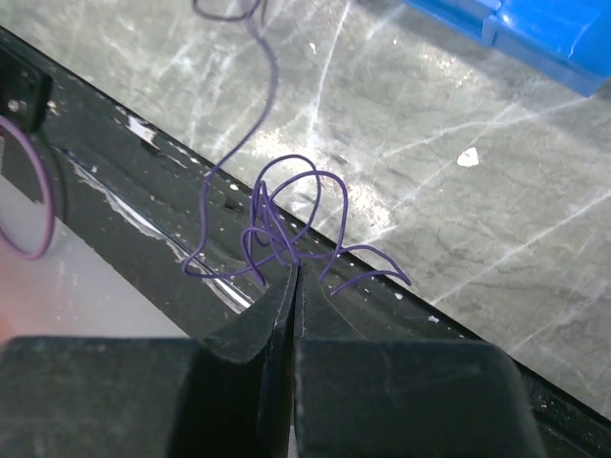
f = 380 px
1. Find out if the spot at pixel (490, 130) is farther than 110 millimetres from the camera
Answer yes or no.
Yes
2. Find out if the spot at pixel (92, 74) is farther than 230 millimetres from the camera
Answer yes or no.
Yes
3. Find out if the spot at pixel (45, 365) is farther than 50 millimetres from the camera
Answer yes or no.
No
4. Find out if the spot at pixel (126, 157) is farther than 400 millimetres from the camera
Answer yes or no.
No
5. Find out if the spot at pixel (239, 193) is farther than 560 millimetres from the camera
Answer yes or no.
No
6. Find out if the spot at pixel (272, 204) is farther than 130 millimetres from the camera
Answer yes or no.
Yes
